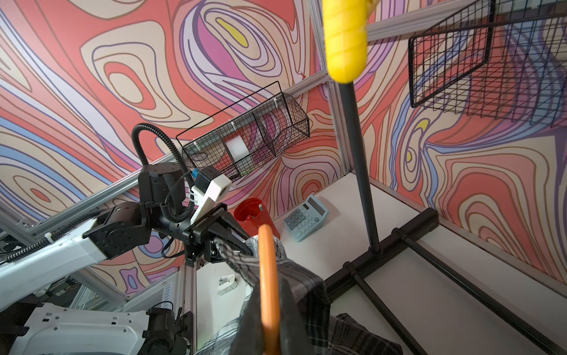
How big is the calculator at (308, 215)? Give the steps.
Actual span ≈ 14.3 cm
Edge pixels: (291, 232), (322, 203)
Span in the image = √((322 - 291)² + (232 - 203)²) = 42 px
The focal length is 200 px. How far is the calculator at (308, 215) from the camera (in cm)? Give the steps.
Distance = focal length · actual span / span in the image = 200 · 14.3 / 42 = 68.1 cm
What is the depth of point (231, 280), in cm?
61.2
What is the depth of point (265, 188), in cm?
79.3
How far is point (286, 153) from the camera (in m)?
0.765
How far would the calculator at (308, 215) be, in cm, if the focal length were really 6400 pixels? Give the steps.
Distance = focal length · actual span / span in the image = 6400 · 14.3 / 42 = 2179.0 cm
